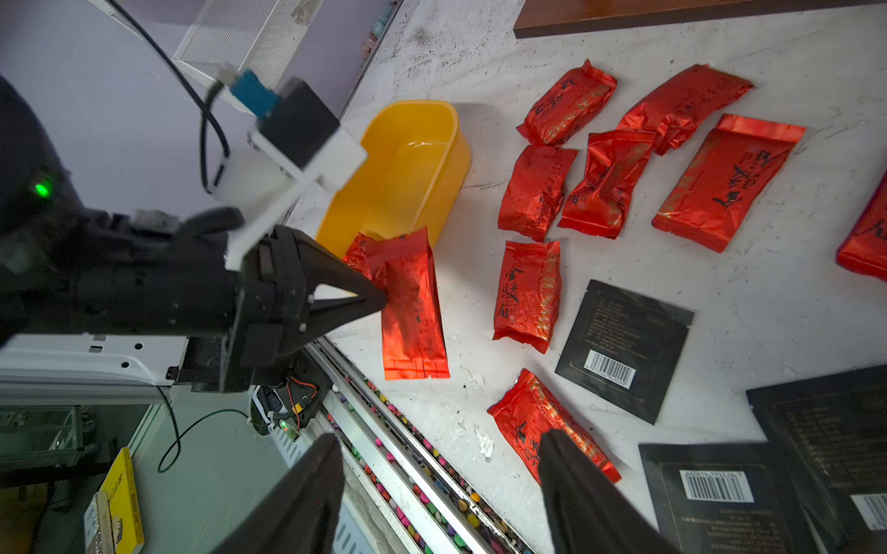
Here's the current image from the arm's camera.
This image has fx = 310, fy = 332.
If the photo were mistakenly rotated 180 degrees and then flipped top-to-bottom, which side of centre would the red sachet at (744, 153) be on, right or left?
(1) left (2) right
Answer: 1
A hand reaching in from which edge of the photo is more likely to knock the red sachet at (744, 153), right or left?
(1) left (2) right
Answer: 2
